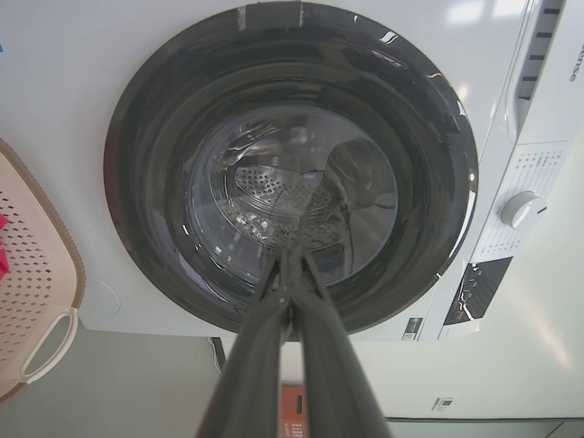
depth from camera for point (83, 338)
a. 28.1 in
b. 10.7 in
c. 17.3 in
a
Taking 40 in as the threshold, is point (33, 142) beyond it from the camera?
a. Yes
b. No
b
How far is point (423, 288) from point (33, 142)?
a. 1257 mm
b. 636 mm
b
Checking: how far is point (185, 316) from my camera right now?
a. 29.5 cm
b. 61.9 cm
b
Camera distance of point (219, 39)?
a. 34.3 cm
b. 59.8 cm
a
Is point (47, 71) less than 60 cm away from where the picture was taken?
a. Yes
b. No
a
